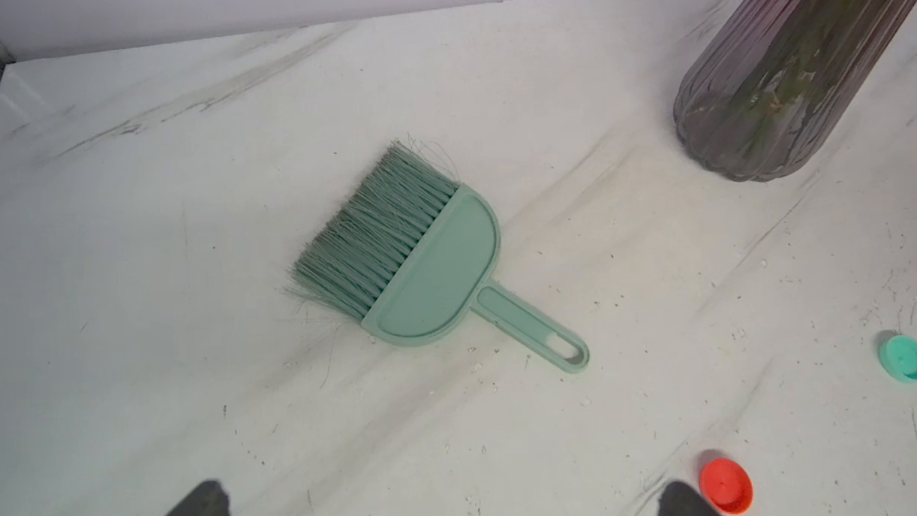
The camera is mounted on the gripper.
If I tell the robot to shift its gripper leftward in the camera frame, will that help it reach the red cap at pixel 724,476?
no
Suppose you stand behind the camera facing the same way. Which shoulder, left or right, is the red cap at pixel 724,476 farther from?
left
